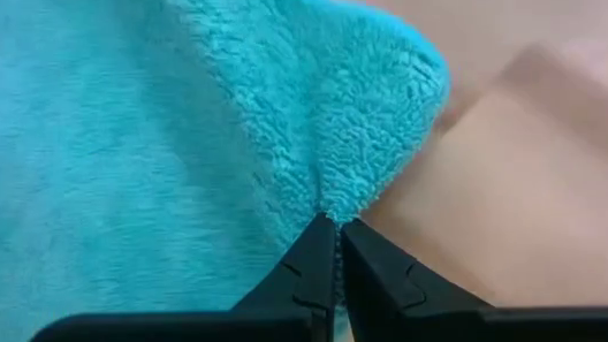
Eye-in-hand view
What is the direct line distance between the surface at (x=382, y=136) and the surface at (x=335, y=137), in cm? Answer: 1.5
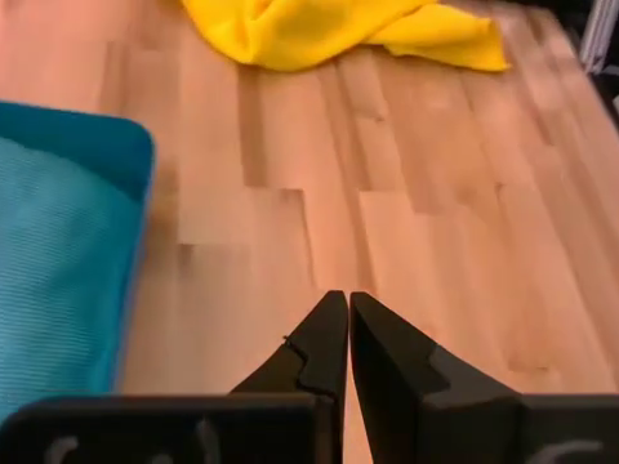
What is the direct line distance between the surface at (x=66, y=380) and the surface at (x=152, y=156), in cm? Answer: 11.6
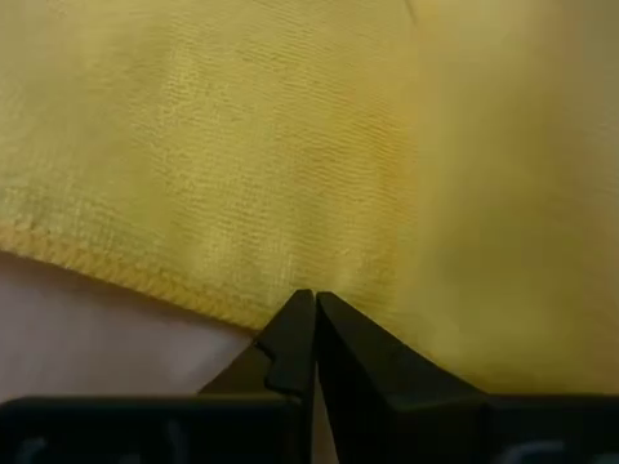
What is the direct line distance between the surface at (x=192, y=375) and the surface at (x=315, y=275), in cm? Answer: 3.7
